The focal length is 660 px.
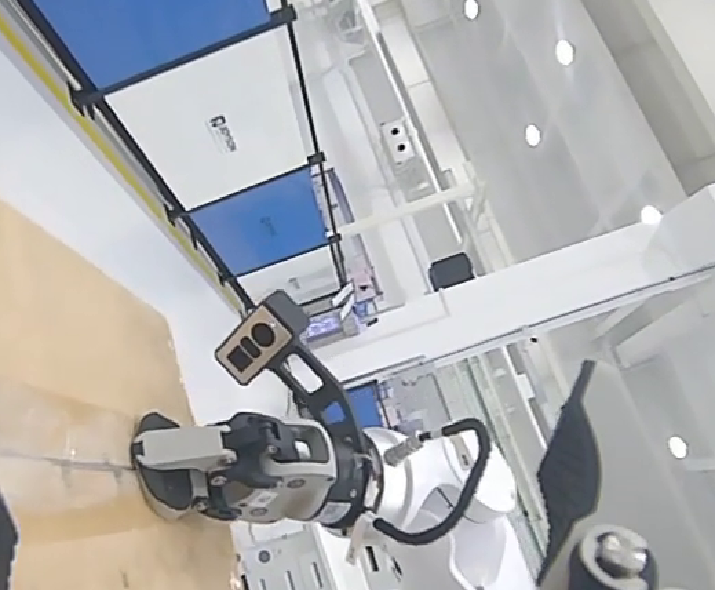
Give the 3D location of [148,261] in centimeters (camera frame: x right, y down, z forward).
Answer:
(-119.4, -20.2, 368.8)

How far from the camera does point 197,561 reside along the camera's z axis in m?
0.381

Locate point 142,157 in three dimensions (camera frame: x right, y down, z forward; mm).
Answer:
(-1277, -832, 3855)

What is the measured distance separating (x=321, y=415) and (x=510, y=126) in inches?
285.48

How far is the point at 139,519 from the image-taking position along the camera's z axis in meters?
0.315

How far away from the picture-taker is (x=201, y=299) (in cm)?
480.7

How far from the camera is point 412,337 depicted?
5.969m

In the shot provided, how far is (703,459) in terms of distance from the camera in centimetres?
640.4

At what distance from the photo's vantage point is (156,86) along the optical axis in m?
3.369

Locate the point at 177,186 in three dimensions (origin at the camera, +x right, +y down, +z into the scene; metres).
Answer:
(-1.170, -0.716, 4.240)

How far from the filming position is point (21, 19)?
2.700 meters

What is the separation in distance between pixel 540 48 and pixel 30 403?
22.471ft

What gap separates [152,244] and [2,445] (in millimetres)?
3823

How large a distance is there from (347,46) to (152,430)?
22.655 ft

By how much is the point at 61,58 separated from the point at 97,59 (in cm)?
17.4

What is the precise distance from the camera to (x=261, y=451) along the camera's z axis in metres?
0.357

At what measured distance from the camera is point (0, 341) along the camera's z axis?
0.231 meters

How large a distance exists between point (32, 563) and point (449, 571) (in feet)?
0.934
